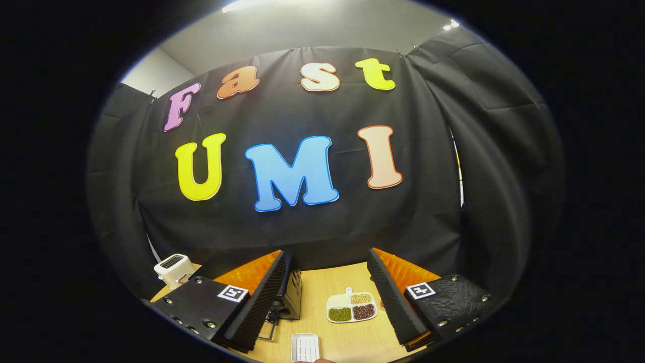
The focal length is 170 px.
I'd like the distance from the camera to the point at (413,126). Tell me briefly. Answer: About 62.8 cm.
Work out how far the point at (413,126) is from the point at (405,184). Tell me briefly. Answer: ~31.5 cm
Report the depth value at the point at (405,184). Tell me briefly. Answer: About 65.1 cm from the camera.
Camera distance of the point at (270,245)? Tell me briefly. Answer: Roughly 61.8 cm from the viewpoint.
